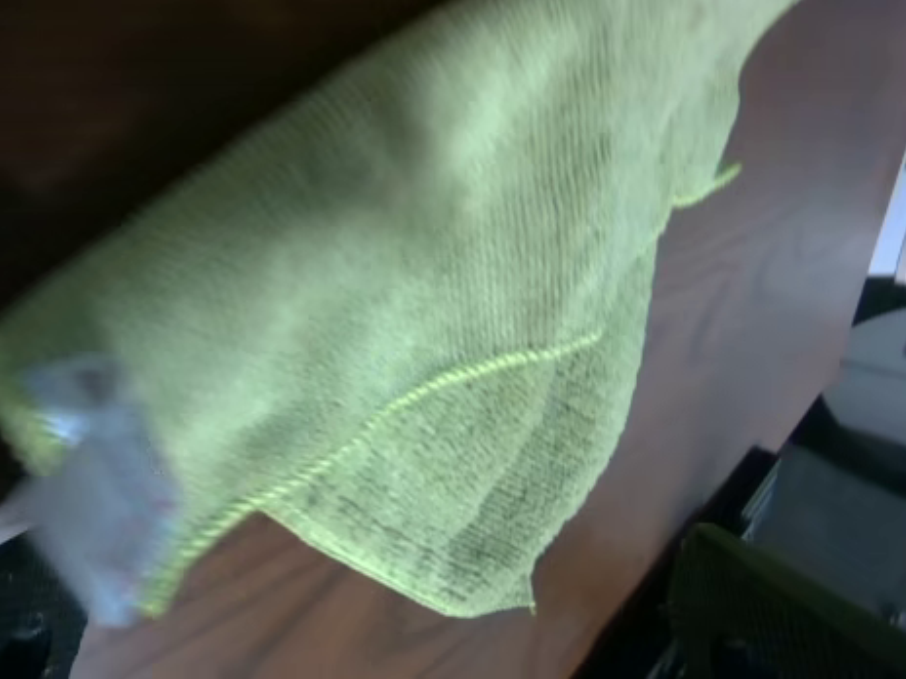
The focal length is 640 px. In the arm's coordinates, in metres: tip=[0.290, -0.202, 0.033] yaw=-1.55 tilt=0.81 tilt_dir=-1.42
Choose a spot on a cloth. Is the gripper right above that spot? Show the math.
Cloth: pixel (364, 307)
Spot straight below the gripper: (235, 462)
Offset right in the picture ~ 0.030 m
Offset up in the picture ~ 0.025 m
Picture right, in the arm's axes = (cos(yaw), sin(yaw)) = (cos(-1.55), sin(-1.55)) = (0.021, -1.000)
Picture up, in the arm's axes = (-sin(yaw), cos(yaw)) = (1.000, 0.021)
Move = offset right * picture right + offset up * picture up = 0.030 * (0.021, -1.000) + 0.025 * (1.000, 0.021) = (0.026, -0.029) m
Goal = tip + move = (0.290, -0.202) + (0.026, -0.029) = (0.316, -0.231) m
Length of the move = sqrt(0.026**2 + (-0.029)**2) = 0.039 m
Lined up (within 0.02 m)? 0.039 >= 0.02, so no
